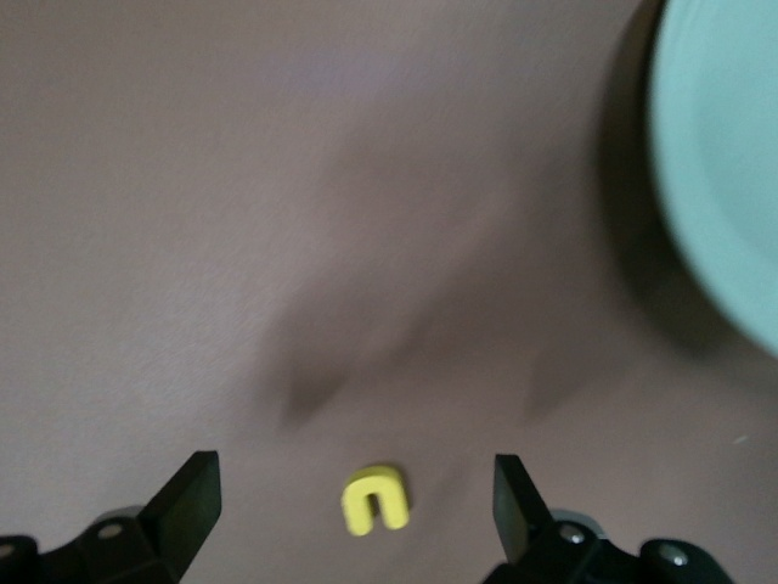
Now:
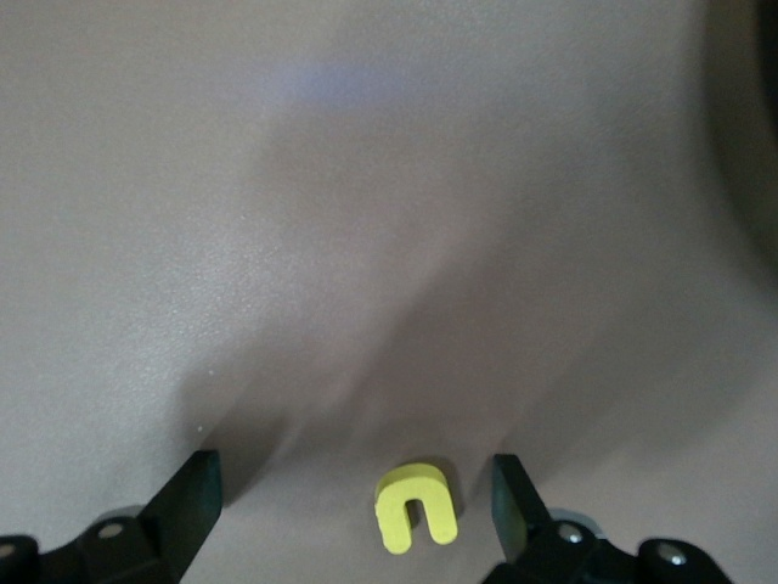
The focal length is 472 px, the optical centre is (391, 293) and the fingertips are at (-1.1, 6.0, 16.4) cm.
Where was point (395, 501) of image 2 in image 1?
[358, 494]
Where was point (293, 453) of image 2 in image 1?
[280, 455]
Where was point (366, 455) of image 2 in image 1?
[338, 459]
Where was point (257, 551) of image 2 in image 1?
[249, 531]
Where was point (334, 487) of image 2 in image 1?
[312, 483]
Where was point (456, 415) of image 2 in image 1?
[409, 429]
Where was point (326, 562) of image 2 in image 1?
[303, 542]
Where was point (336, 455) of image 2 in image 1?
[314, 458]
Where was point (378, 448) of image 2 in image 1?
[348, 453]
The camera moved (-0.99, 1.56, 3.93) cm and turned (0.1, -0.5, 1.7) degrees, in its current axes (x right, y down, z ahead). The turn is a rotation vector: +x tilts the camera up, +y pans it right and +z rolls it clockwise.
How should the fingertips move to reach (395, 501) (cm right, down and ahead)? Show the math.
Same point in image 1: (358, 494)
Lens distortion: small
With the camera's turn undone = (358, 494) rotated by (-0.1, 0.5, -1.7) degrees = (368, 496)
Disparity in x = 368 - 395 = -27 px
Pixels from centre = 368 - 391 = -23 px
Depth = (focal length * move right - pixels from centre * move ahead) / disparity = (472 * (-0.99) - (-23) * 3.93) / (-27) = (-467.28 - (-90.39)) / (-27) = -376.89 / (-27) = 14.0 cm
Right of the camera = (x - centre x) * depth / focal length = (395 - 391) * 14.0 / 472 = 0.1 cm
Down from the camera = (y - centre y) * depth / focal length = (501 - 293) * 14.0 / 472 = 6.2 cm
Offset = (right, down, depth) - fingertips = (0.1, 6.2, 14.0) - (-1.1, 6.0, 16.4) = (1.2, 0.2, -2.4) cm
Between the fingers? yes
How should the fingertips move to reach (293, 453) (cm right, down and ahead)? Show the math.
Same point in image 1: (280, 455)
Lens distortion: small
With the camera's turn undone = (280, 455) rotated by (-0.1, 0.5, -1.7) degrees = (289, 459)
Disparity in y = 459 - 453 = 6 px, too small to triangulate
Depth by eye ~ 14.6 cm
Right of the camera = (x - centre x) * depth / focal length = (293 - 391) * 14.6 / 472 = -3.0 cm
Down from the camera = (y - centre y) * depth / focal length = (453 - 293) * 14.6 / 472 = 4.9 cm
Offset = (right, down, depth) - fingertips = (-3.0, 4.9, 14.6) - (-1.1, 6.0, 16.4) = (-1.9, -1.1, -1.8) cm
Between the fingers? maybe
